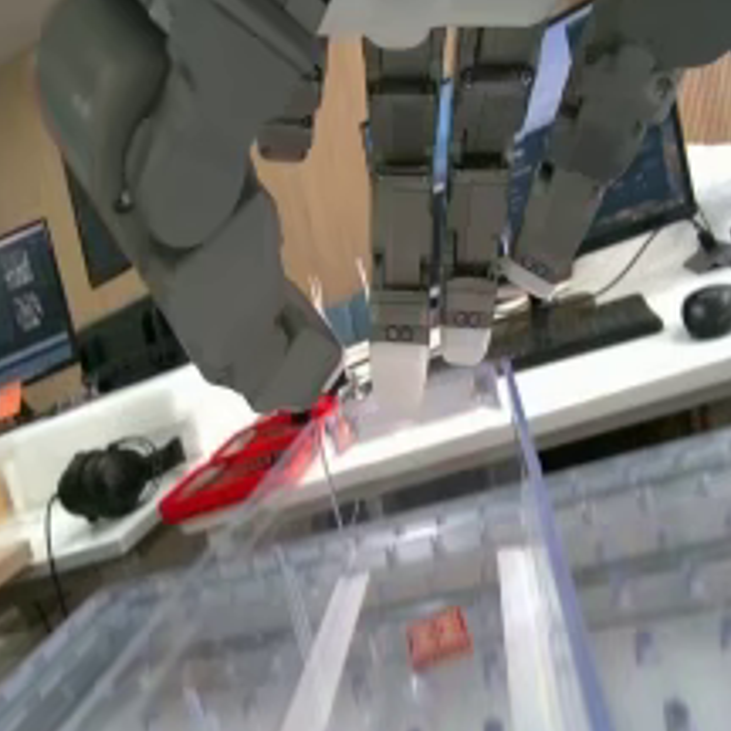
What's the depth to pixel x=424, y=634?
~187 millimetres

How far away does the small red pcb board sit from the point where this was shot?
~182 millimetres

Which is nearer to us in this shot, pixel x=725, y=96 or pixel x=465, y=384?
pixel x=465, y=384

